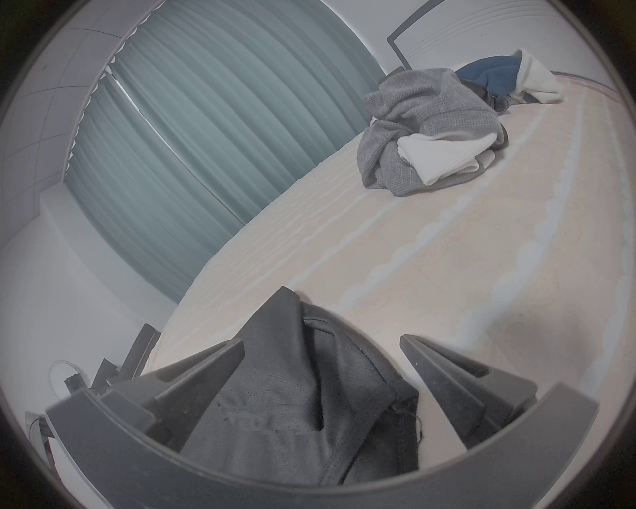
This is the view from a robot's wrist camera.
Could you estimate how far point (275, 197) is from the camera in cm?
138.0
Point (313, 346) from point (275, 197), distance in cm?
142.4
Give the depth of point (313, 346) relative to the camera. Report lengths in cm.
11.3
Taking point (359, 111) as the reference, how far behind it is point (190, 252) in depth in cm?
45.5
